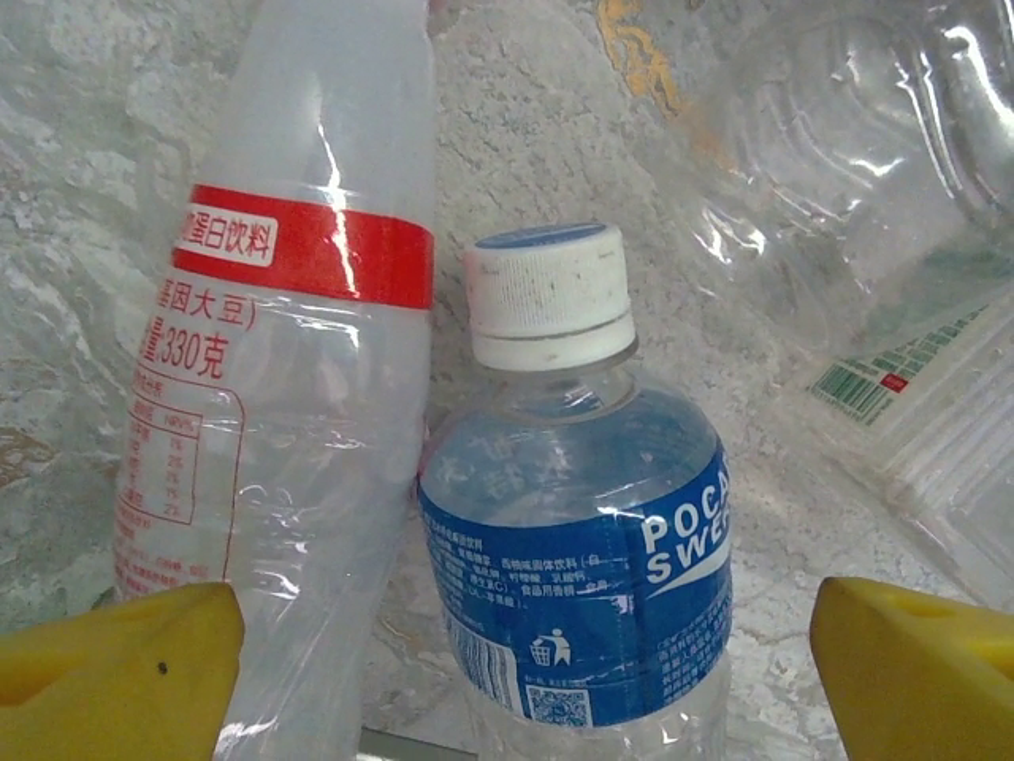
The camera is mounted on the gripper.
A caption banner slides in from one edge of the photo. From which edge, bottom or top, must it come to cover the blue label at pixel (587,622) before the red label at pixel (301,246)? Bottom.
In a top-to-bottom list of what's in the photo, would the blue label at pixel (587,622) be placed ahead of the red label at pixel (301,246)? No.
In the camera image, is it false that the blue label at pixel (587,622) isn't on the red label at pixel (301,246)'s left? No.
Suppose a gust pushed the blue label at pixel (587,622) leftward in the camera's view. Would that bring it nearer to the red label at pixel (301,246) side to side? Yes.
